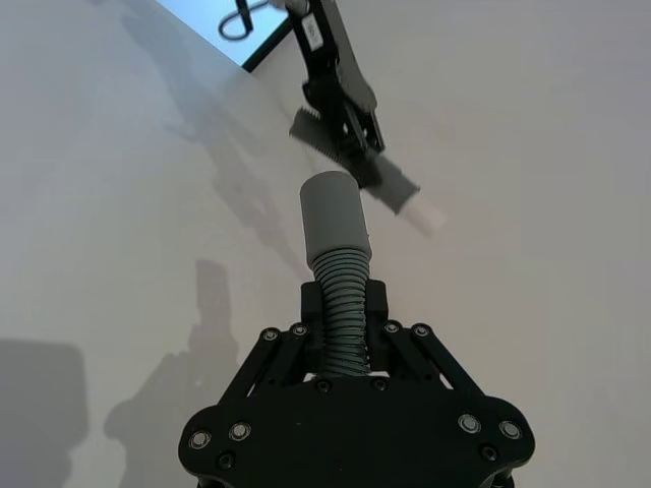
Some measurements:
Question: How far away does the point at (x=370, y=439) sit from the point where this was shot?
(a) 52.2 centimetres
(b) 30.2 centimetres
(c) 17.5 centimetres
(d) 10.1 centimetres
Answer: (d) 10.1 centimetres

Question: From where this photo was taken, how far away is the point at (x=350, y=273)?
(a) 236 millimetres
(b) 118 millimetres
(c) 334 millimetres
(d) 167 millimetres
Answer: (d) 167 millimetres

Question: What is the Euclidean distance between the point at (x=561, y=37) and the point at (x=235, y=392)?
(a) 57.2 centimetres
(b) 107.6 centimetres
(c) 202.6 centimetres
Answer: (a) 57.2 centimetres

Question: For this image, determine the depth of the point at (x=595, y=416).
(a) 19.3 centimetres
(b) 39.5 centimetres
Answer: (b) 39.5 centimetres

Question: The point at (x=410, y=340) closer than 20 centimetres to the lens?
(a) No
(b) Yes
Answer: (b) Yes

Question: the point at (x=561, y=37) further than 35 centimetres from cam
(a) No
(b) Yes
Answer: (b) Yes

